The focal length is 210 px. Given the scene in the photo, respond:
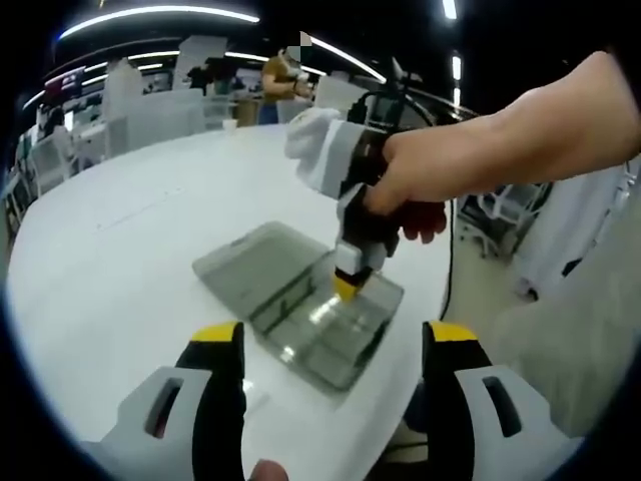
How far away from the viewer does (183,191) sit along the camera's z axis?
41.4 cm

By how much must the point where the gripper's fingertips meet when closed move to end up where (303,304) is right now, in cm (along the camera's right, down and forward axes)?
(-3.3, 4.5, 14.4)

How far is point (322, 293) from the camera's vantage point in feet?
0.95

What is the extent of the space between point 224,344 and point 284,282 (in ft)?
0.60

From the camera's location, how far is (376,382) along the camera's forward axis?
0.20 meters

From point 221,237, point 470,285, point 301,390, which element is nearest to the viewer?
point 301,390

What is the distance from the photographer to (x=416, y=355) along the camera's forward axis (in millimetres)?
231

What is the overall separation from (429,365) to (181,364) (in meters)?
0.10

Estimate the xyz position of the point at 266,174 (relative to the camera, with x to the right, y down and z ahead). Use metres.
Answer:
(-0.179, -0.160, 0.563)

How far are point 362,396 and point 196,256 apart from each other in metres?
0.30

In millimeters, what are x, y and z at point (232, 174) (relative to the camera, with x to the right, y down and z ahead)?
(-270, -158, 528)

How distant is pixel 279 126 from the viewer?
1.21m

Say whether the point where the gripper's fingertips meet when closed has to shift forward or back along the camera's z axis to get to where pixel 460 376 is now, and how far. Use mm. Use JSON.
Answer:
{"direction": "back", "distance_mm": 68}

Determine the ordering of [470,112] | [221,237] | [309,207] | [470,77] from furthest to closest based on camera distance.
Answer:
[470,112], [470,77], [309,207], [221,237]

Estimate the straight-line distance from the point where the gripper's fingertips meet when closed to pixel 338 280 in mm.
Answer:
107

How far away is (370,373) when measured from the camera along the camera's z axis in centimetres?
20.6

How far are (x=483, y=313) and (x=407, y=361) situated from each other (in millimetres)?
1624

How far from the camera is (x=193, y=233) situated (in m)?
0.32

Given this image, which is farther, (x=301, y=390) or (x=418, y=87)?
(x=418, y=87)

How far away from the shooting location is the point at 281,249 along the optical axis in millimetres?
311

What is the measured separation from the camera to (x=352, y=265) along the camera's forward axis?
0.19m

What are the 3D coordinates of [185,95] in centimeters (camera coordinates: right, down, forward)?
(-75.1, -70.6, 73.3)

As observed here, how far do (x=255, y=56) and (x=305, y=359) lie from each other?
4.75 m

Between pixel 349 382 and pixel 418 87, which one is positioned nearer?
pixel 349 382

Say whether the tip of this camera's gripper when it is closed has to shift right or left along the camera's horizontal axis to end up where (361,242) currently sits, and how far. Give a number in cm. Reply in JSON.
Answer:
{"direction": "right", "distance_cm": 2.9}

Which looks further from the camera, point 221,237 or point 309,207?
point 309,207

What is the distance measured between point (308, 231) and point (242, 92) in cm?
404.2
